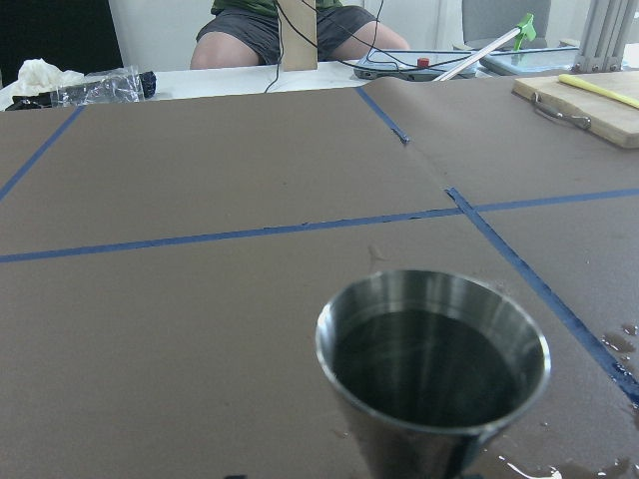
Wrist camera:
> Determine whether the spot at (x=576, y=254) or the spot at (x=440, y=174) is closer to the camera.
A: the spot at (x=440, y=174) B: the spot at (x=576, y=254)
B
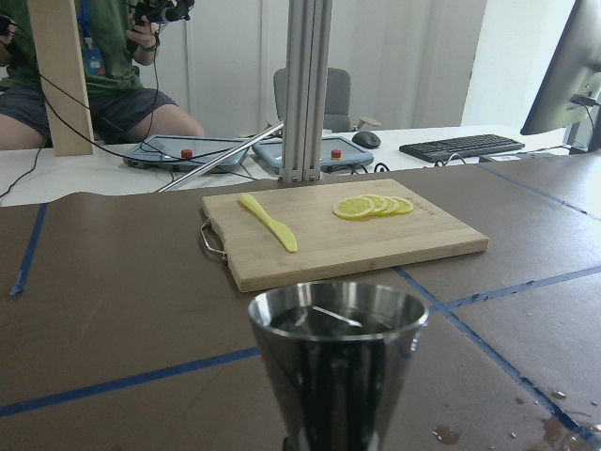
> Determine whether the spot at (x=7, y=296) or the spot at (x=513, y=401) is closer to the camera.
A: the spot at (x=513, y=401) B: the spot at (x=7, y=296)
A
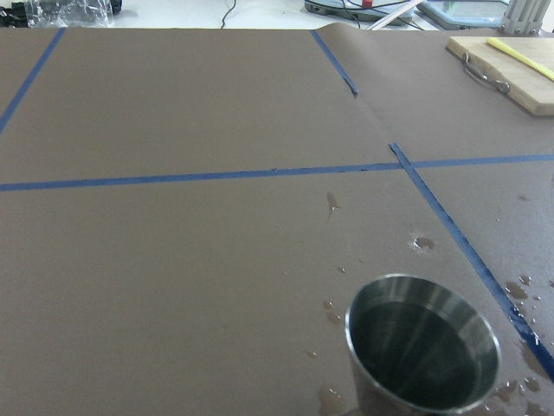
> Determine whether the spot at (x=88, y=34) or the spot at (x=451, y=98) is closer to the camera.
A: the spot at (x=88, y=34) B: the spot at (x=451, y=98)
B
